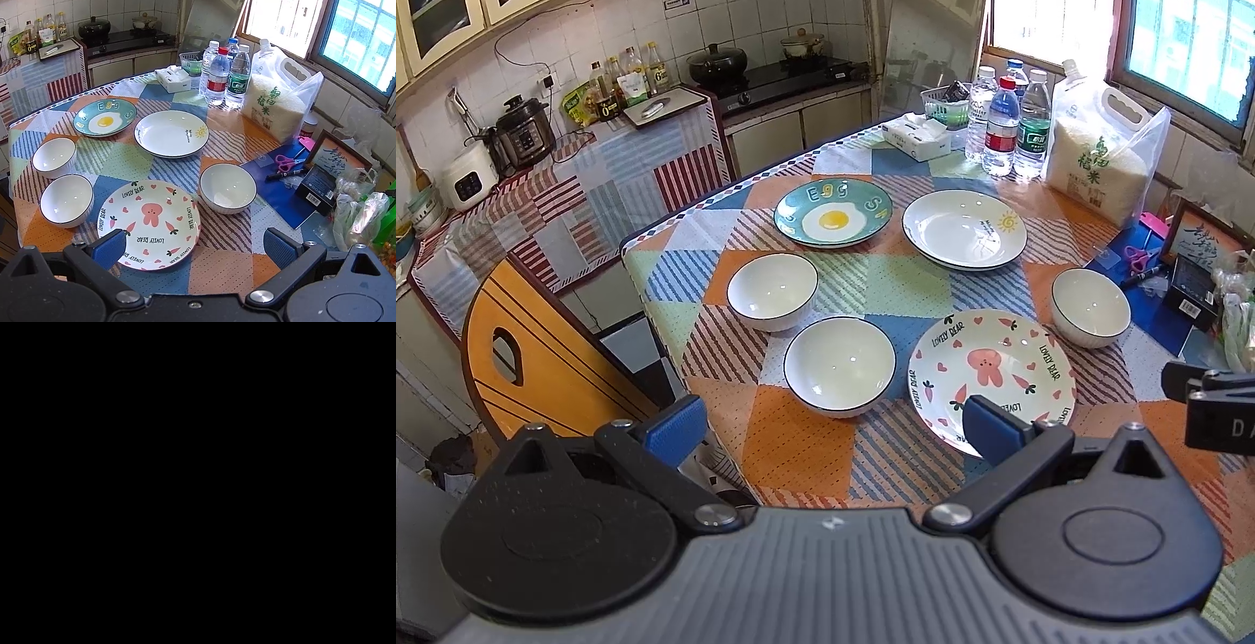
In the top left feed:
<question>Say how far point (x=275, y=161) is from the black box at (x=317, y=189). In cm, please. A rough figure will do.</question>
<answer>15 cm</answer>
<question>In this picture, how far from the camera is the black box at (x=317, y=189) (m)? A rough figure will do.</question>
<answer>0.49 m</answer>
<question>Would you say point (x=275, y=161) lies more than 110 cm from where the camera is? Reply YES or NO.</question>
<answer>NO</answer>
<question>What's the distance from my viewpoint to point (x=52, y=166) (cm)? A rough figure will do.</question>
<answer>48 cm</answer>
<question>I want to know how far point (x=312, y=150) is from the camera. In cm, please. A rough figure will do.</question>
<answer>58 cm</answer>
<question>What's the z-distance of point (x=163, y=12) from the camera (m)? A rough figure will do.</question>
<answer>1.65 m</answer>
